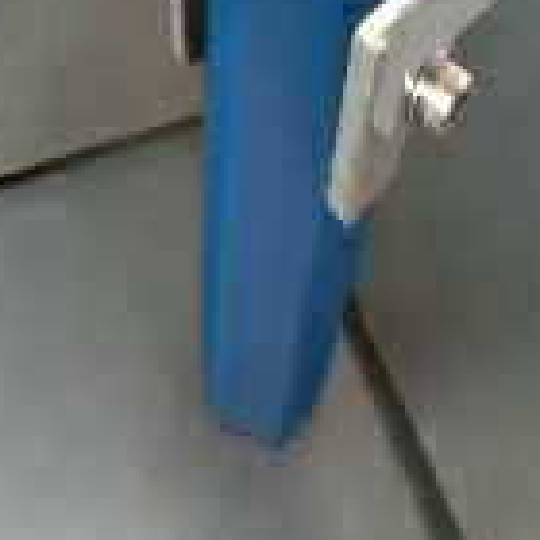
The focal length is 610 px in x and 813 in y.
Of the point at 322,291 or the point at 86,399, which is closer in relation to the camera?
the point at 322,291

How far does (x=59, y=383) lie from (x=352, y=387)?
0.12 meters

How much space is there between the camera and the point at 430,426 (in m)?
0.22

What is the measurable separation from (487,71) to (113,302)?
165 mm

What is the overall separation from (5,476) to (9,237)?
83 mm

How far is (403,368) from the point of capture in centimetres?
23.2

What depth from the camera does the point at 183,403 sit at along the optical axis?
235mm

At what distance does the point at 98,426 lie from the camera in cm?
22.8

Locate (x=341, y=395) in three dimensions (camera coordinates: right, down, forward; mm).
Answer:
(28, 37, 243)

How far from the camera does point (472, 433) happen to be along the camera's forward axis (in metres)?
0.21

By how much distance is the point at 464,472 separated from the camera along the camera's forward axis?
0.700 feet

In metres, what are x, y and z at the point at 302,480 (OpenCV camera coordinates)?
(0.012, 0.058, 0.227)

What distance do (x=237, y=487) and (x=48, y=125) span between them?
14.9 cm

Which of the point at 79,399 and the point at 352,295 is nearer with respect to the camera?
the point at 79,399

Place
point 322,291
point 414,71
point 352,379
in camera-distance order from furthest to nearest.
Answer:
point 352,379, point 322,291, point 414,71

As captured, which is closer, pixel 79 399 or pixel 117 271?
pixel 79 399

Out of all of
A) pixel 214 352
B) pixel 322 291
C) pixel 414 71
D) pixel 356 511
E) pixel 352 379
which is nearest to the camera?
pixel 414 71

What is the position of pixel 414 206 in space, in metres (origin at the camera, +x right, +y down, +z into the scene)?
(0.057, -0.019, 0.242)

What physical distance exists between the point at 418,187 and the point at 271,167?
0.11 metres

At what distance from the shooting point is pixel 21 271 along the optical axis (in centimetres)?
25.5

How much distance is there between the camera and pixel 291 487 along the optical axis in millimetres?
225

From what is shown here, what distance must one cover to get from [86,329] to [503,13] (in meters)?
0.19

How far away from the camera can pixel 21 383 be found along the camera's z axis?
232mm
